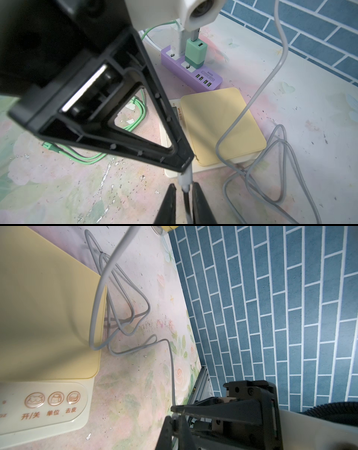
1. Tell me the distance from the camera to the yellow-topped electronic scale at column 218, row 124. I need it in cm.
21.9 cm
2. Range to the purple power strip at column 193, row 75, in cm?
28.4 cm
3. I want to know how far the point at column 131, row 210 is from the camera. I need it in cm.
18.7 cm
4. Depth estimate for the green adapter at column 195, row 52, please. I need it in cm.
26.1 cm
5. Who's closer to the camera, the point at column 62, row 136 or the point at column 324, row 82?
the point at column 62, row 136
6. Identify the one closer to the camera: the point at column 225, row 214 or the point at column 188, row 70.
the point at column 225, row 214
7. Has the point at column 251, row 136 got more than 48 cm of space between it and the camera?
no
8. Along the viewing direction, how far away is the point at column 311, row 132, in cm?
27.1 cm
